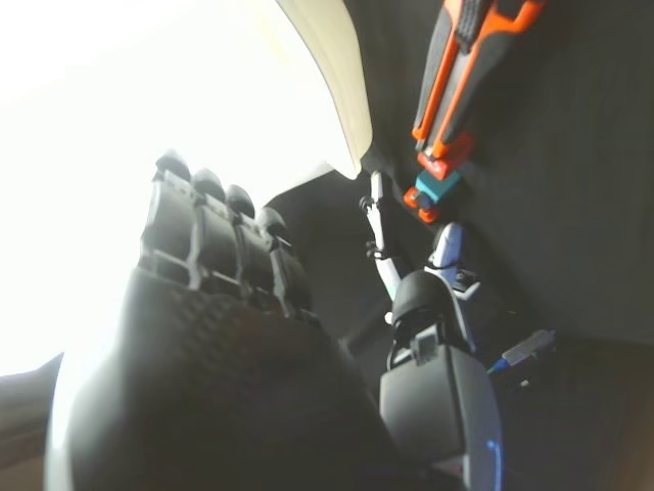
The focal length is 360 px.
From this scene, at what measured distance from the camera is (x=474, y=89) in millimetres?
128

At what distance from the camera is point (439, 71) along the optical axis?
0.13 meters

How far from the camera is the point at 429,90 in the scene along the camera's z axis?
151 mm
